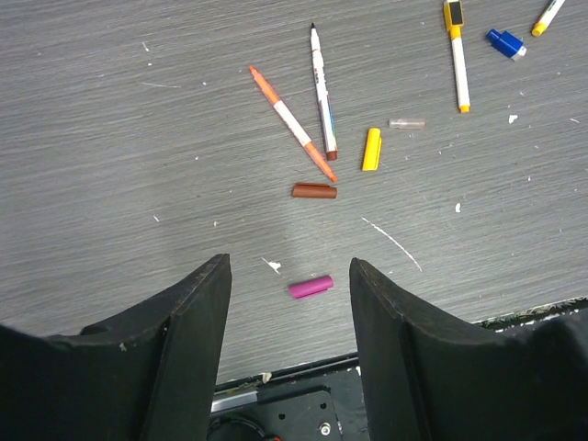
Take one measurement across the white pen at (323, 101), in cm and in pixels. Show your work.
Real span: about 13.4 cm
Edges: (312, 24), (333, 159)
Span in pixels = sqrt((333 - 312)^2 + (159 - 24)^2) = 137 px
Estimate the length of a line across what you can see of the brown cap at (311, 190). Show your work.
Real span: about 4.2 cm
Edges: (292, 190), (336, 190)
Span in pixels = 336 - 292 = 44 px
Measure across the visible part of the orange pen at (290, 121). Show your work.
Real span: about 13.6 cm
Edges: (250, 66), (334, 181)
Span in pixels = sqrt((334 - 250)^2 + (181 - 66)^2) = 142 px
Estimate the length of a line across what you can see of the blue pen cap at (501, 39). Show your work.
Real span: about 4.1 cm
Edges: (488, 31), (524, 55)
Span in pixels = sqrt((524 - 488)^2 + (55 - 31)^2) = 43 px
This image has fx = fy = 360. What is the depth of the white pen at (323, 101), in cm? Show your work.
Depth = focal length * real span / span in pixels = 360 * 13.4 / 137 = 35.2 cm
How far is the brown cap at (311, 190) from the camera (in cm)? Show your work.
Depth = focal length * real span / span in pixels = 360 * 4.2 / 44 = 34.4 cm
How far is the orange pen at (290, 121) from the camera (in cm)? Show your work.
Depth = focal length * real span / span in pixels = 360 * 13.6 / 142 = 34.5 cm
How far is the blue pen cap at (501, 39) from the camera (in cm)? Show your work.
Depth = focal length * real span / span in pixels = 360 * 4.1 / 43 = 34.3 cm
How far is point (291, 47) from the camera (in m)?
0.350
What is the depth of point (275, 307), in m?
0.346
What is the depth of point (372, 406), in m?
0.107
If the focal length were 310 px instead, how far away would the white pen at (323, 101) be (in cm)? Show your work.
Depth = focal length * real span / span in pixels = 310 * 13.4 / 137 = 30.3 cm
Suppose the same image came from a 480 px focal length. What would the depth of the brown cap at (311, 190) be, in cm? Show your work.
Depth = focal length * real span / span in pixels = 480 * 4.2 / 44 = 45.8 cm
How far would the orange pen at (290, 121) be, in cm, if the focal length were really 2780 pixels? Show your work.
Depth = focal length * real span / span in pixels = 2780 * 13.6 / 142 = 266.3 cm
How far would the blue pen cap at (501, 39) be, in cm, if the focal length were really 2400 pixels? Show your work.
Depth = focal length * real span / span in pixels = 2400 * 4.1 / 43 = 228.8 cm
